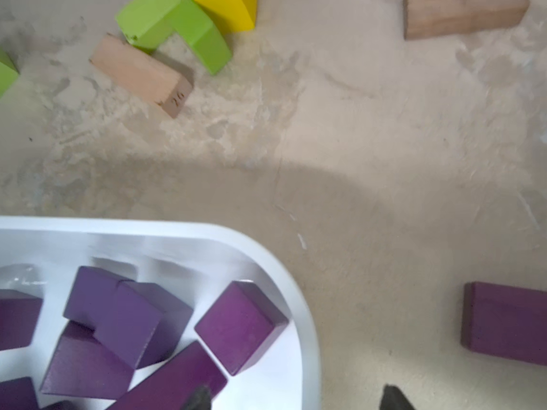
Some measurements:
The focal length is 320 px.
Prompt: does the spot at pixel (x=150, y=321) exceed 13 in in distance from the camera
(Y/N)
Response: N.

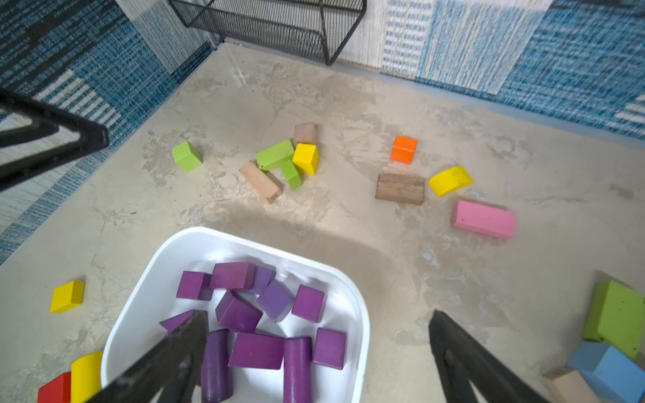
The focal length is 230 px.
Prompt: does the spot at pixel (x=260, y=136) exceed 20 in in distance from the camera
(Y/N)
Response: N.

